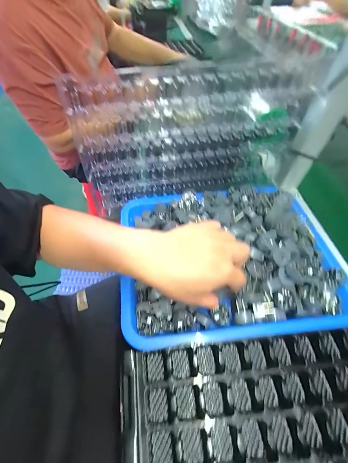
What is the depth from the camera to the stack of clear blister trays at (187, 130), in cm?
37.6
